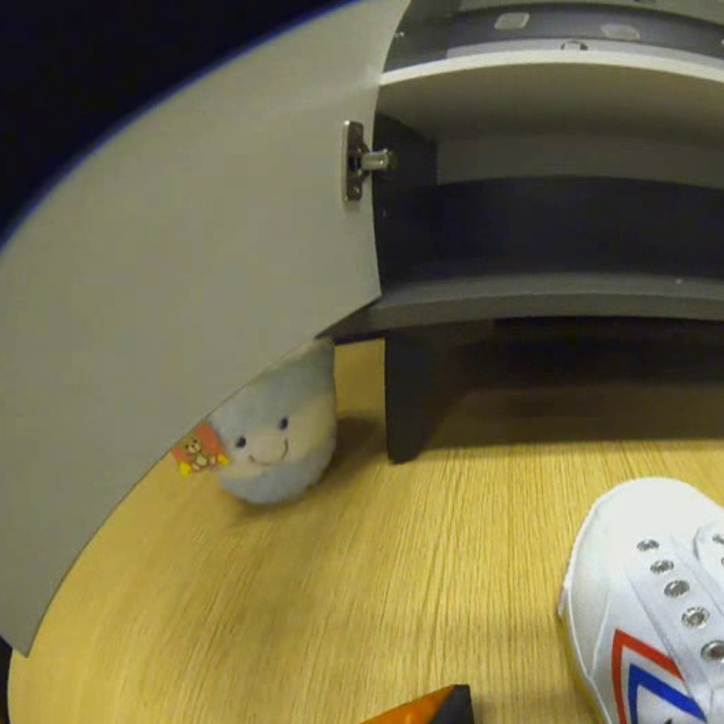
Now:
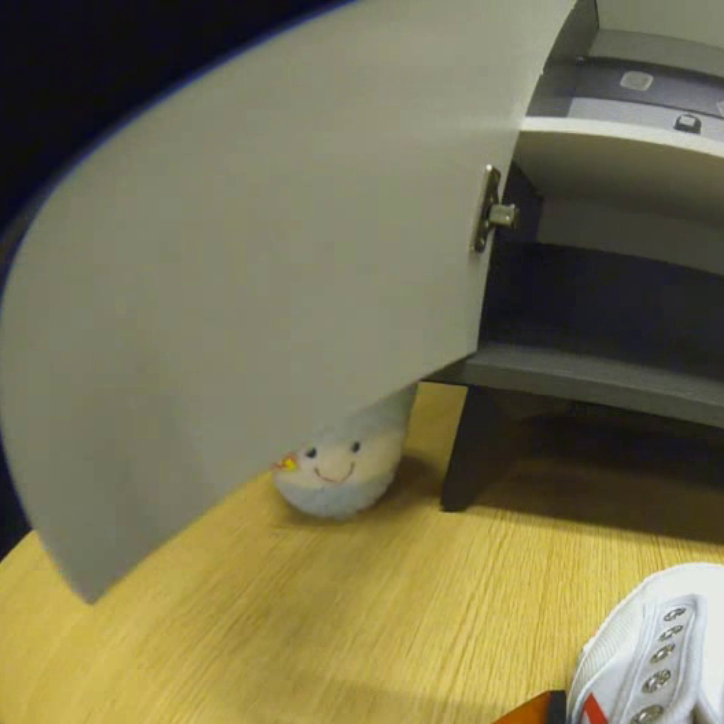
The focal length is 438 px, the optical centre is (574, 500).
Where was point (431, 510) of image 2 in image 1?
[380, 467]
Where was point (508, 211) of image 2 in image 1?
[380, 156]
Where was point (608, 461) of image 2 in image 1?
[555, 379]
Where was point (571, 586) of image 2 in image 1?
[537, 513]
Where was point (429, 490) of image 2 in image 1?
[376, 446]
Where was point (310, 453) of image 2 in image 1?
[239, 442]
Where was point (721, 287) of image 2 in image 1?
[636, 184]
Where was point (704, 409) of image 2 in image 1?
[633, 300]
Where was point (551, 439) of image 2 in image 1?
[492, 368]
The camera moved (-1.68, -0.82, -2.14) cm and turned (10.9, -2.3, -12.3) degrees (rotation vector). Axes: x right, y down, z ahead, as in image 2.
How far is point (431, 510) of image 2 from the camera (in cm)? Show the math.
Same point in image 1: (380, 467)
Lens distortion: too large to triangulate
Depth by eye: about 33.4 cm
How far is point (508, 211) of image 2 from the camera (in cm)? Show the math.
Same point in image 1: (380, 156)
Lens distortion: too large to triangulate
Depth by eye: about 20.3 cm
